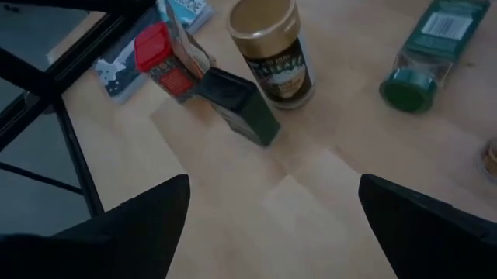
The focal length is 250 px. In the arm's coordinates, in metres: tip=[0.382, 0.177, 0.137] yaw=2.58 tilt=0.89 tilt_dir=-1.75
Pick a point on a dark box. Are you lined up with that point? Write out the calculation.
Dark box: at (241, 105)
Going straight down, the gripper lands at: (326, 223)
Error right in the picture ≈ -0.045 m
Error up in the picture ≈ 0.089 m
Picture right, in the arm's axes = (cos(yaw), sin(yaw)) = (cos(2.58), sin(2.58)) = (-0.846, 0.533)
Picture up, in the arm's axes = (-sin(yaw), cos(yaw)) = (-0.533, -0.846)
Move = error right × picture right + error up × picture up = -0.045 × (-0.846, 0.533) + 0.089 × (-0.533, -0.846) = (-0.009, -0.099) m
Target = tip + move = (0.382, 0.177) + (-0.009, -0.099) = (0.373, 0.078) m
Length of the move = √((-0.009)² + (-0.099)²) = 0.099 m
Lined up (within 0.02 m)? 0.099 ≥ 0.02, so no
